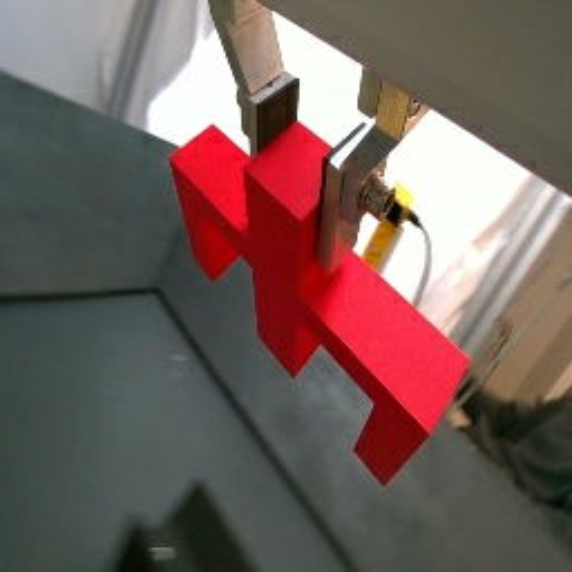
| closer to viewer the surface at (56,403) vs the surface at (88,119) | surface at (56,403) |
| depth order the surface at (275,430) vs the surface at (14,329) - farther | surface at (275,430) |
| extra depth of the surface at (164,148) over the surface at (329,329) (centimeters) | 48.5 |
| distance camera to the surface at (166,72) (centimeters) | 86.2 |
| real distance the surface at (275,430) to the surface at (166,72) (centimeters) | 72.0 |
